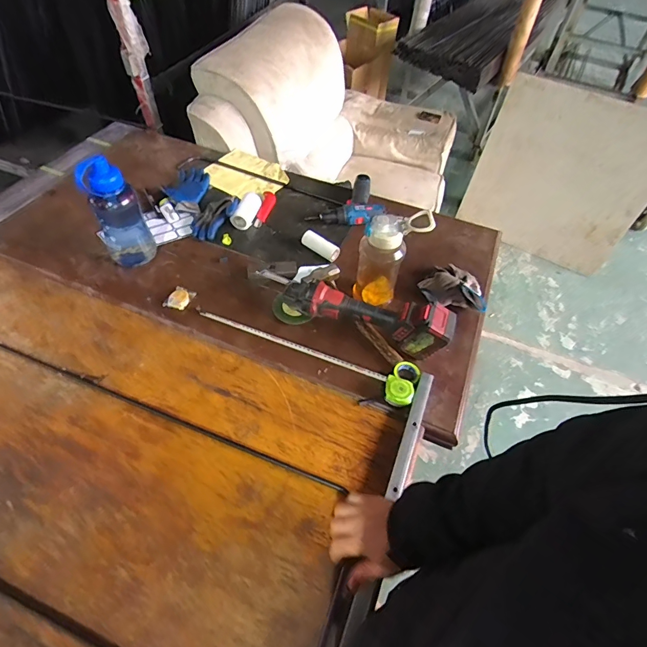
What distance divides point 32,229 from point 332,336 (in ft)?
2.902

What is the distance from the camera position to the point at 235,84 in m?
1.318

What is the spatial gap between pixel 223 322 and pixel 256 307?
0.083m

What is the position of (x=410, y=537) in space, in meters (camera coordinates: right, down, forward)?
(0.123, 0.304, 0.566)

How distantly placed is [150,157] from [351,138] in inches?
42.69

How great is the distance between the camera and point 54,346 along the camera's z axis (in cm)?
85.5

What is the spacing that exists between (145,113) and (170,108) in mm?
97

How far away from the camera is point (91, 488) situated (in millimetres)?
698

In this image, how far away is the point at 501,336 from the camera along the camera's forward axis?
1920 mm

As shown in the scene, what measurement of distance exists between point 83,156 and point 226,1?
3.914ft

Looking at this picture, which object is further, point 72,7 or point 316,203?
point 72,7

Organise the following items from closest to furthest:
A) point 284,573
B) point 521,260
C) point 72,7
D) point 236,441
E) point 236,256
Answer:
point 284,573 → point 236,441 → point 236,256 → point 72,7 → point 521,260

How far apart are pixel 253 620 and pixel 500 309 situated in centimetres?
182.4

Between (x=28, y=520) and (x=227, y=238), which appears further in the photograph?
(x=227, y=238)

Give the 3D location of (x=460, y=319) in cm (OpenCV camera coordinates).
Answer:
(32.7, -0.9, 95.1)

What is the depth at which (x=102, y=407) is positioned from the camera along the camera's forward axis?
2.558 feet

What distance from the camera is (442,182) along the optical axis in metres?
2.031

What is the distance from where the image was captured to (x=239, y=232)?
115.0 cm

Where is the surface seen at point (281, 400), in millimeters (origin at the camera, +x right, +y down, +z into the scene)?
(-86, 157, 815)

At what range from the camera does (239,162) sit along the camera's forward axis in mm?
1337

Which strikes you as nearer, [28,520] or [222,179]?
[28,520]

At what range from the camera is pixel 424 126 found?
6.846ft

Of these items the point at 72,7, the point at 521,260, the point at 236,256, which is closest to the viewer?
the point at 236,256
